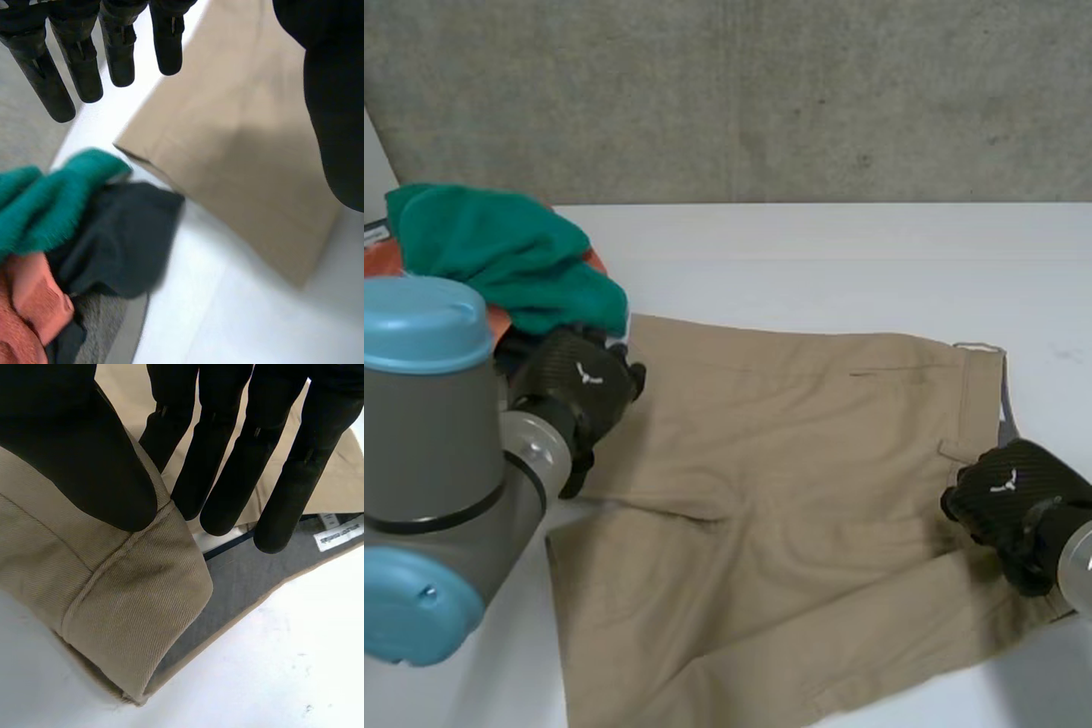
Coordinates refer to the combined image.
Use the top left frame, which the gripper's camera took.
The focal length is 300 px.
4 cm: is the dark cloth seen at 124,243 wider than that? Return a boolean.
True
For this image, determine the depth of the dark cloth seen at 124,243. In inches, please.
9.5
